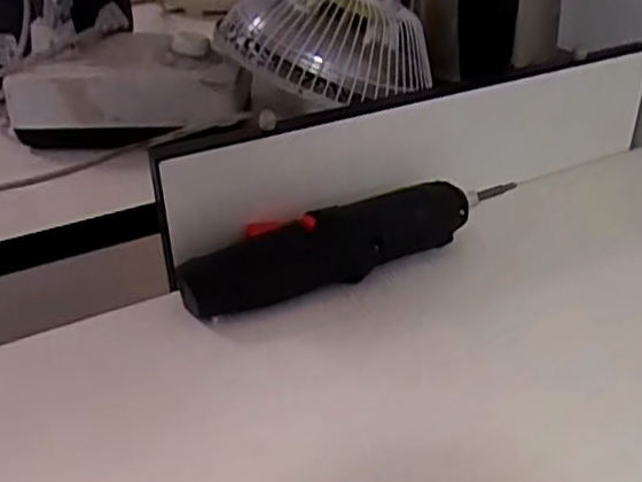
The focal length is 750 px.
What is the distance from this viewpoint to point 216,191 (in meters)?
0.477

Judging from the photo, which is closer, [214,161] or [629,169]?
[214,161]

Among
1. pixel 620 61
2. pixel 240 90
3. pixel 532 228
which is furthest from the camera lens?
pixel 240 90

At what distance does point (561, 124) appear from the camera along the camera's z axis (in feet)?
1.841

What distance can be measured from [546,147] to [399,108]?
0.153m

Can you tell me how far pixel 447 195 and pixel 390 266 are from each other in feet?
0.207

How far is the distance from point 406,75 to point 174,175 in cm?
24.1

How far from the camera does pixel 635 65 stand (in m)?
0.568

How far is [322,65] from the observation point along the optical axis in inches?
22.73

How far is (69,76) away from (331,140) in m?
0.298

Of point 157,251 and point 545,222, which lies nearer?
point 545,222

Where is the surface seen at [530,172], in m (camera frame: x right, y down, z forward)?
(0.163, -0.053, 0.578)

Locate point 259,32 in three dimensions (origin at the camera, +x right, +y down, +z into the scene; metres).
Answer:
(-0.049, -0.166, 0.596)

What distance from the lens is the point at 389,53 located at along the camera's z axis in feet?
1.948

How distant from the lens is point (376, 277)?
472 mm

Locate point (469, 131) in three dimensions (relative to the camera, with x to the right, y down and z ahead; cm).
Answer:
(10.4, -7.7, 52.0)

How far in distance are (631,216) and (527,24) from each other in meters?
0.237

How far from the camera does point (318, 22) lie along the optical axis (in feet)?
1.981

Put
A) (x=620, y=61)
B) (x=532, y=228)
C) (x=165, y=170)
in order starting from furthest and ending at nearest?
(x=620, y=61)
(x=532, y=228)
(x=165, y=170)

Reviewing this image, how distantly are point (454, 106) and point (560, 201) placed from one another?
11.5 centimetres

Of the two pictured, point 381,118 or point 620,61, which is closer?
point 381,118

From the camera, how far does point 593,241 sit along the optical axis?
48.3cm

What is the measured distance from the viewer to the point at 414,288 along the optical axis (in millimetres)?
461
